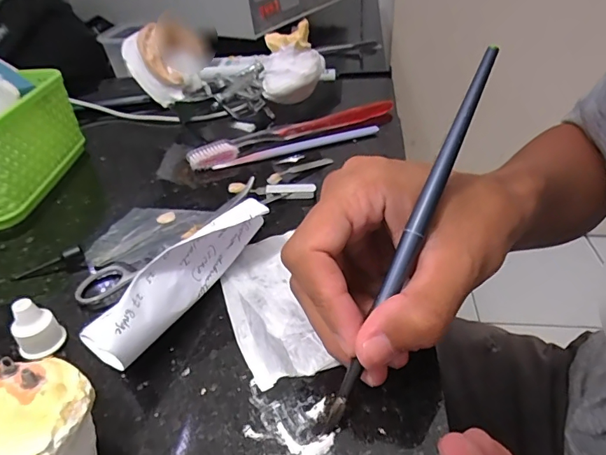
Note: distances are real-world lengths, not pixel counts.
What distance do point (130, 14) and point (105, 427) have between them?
0.787m

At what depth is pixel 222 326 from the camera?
0.721 feet

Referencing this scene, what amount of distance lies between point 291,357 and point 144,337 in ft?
0.210

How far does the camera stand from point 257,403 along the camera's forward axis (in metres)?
0.185

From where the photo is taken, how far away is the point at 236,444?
0.172m

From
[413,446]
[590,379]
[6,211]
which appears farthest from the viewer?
[590,379]

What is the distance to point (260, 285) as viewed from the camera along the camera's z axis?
0.241 meters

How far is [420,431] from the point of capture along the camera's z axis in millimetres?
172

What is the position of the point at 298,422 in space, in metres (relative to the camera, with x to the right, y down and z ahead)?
(-0.002, 0.077, 0.178)

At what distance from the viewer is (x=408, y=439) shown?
6.69 inches

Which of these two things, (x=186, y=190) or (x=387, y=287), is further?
(x=186, y=190)

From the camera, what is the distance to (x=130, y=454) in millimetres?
170

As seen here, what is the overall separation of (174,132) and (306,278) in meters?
0.300

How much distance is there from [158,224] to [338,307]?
15.8 cm

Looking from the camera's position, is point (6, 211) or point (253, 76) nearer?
point (6, 211)

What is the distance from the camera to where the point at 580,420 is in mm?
355

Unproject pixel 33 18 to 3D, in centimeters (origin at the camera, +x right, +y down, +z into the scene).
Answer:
(-32.9, -25.4, 55.0)

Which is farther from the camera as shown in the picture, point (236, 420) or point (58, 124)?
point (58, 124)

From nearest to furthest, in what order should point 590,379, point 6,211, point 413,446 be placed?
1. point 413,446
2. point 6,211
3. point 590,379

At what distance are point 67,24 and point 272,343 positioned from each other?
1.839ft

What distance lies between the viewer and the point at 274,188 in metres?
0.305

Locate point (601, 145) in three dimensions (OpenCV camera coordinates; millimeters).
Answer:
(218, -60, 329)

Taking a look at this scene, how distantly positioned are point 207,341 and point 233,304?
2.4 cm
